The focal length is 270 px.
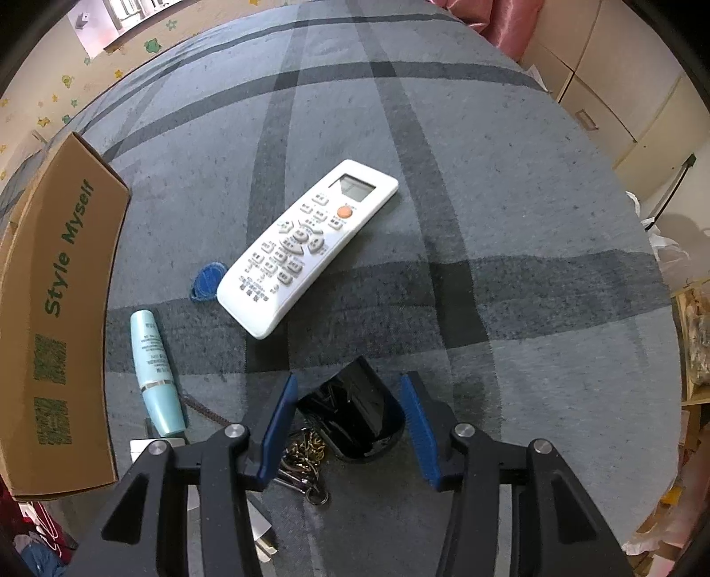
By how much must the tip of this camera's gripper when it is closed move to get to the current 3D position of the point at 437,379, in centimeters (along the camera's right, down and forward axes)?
(4.6, 0.2, 0.9)

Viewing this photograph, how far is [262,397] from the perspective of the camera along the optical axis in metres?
0.14

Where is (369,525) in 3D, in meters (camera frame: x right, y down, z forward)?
(0.011, 0.123, 0.118)

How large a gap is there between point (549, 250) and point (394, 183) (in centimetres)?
11.9

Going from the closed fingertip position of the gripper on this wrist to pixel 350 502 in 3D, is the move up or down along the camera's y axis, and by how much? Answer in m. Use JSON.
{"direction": "down", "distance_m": 0.072}

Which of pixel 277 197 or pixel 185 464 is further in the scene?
pixel 277 197

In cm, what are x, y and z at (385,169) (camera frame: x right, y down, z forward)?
(2.6, -10.1, 18.0)

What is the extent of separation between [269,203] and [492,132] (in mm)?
207

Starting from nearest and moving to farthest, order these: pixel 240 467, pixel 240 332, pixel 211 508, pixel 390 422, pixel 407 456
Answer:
pixel 211 508, pixel 240 467, pixel 390 422, pixel 407 456, pixel 240 332

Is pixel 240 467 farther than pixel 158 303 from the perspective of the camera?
No

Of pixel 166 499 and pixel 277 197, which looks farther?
pixel 277 197

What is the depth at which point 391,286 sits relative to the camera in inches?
6.08

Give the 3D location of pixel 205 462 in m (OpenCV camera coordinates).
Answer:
(-0.041, 0.044, 0.061)

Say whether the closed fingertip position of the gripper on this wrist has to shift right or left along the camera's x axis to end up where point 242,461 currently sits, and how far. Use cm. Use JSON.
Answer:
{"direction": "left", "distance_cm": 3.3}

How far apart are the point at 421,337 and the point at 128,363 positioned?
0.696 ft

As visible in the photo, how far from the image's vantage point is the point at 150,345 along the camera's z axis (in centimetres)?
14.3

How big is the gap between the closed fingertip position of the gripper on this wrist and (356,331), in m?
0.03

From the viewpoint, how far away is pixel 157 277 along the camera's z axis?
0.567 feet

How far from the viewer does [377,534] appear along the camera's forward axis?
116 millimetres

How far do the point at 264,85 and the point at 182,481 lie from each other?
1.226 ft

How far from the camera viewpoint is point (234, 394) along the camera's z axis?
146 mm

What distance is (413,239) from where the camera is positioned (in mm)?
162

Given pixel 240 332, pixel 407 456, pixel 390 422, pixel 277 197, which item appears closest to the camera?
pixel 390 422

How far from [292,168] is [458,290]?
15.0 centimetres

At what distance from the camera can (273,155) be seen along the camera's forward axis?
196 millimetres

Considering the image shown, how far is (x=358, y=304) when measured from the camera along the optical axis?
0.15 m

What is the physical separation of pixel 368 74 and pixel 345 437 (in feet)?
1.13
